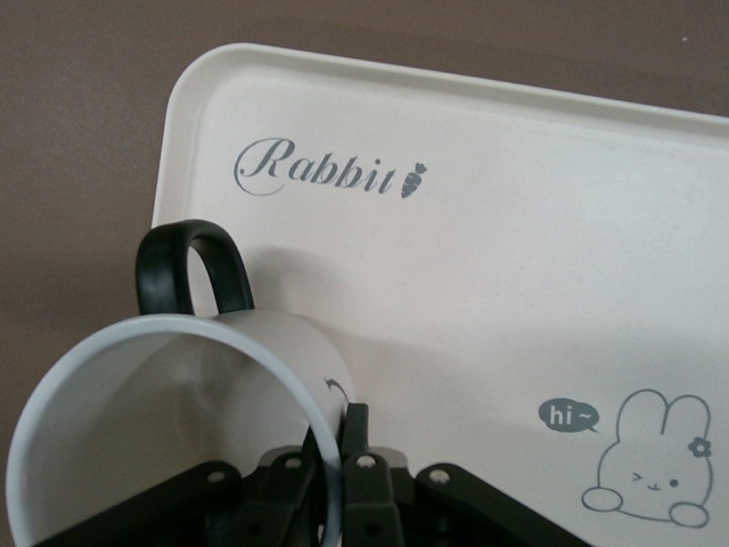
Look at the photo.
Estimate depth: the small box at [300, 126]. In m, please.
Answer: I don't see a small box.
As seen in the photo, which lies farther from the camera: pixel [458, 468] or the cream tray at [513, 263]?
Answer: the cream tray at [513, 263]
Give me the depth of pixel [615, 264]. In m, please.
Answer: 0.197 meters
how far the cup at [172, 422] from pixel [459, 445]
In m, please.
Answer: 0.126 meters
